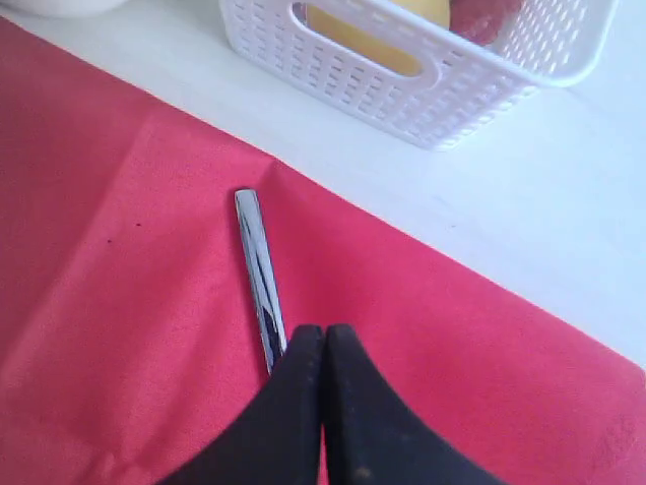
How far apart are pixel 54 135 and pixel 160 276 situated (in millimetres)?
74

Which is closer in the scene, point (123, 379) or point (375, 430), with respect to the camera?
point (375, 430)

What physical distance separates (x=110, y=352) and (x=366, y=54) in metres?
0.154

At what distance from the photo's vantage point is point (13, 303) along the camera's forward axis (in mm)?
200

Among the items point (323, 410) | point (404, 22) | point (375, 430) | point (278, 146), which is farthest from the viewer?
point (278, 146)

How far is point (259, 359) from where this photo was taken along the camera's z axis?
210 mm

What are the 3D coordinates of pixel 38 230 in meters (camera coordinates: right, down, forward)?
(-0.116, -0.005, 0.205)

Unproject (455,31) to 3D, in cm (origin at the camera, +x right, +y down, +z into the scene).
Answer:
(6.0, -9.6, 22.6)

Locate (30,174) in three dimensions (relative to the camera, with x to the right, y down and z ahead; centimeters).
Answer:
(-12.1, -2.8, 20.8)

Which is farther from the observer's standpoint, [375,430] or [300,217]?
[300,217]

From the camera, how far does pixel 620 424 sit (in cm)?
22.4

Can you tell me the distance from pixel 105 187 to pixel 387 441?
0.586 feet

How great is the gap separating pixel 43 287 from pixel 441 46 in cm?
17.6

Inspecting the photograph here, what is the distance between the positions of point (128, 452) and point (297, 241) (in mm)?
105

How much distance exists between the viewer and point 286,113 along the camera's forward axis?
0.771 feet

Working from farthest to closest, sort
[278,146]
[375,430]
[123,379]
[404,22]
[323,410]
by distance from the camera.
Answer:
[278,146] → [123,379] → [404,22] → [323,410] → [375,430]

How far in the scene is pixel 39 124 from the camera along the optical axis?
21.0cm

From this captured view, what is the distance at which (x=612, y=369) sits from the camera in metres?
0.227

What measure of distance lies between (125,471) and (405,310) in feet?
0.419

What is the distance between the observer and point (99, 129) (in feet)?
0.698

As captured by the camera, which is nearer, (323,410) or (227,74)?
(323,410)

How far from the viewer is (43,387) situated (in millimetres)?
197

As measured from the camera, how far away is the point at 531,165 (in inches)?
9.74
